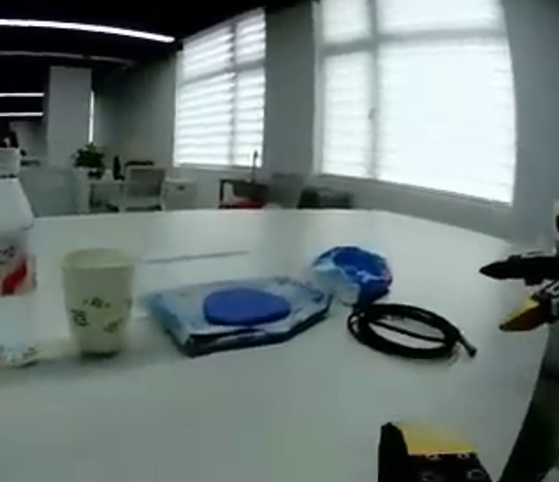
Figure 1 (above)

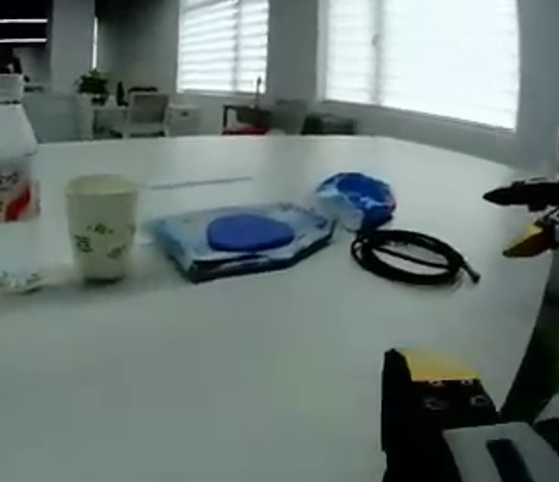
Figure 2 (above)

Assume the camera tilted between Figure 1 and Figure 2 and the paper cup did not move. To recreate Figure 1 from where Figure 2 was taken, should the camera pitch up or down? Up.
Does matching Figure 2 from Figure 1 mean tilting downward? Yes.
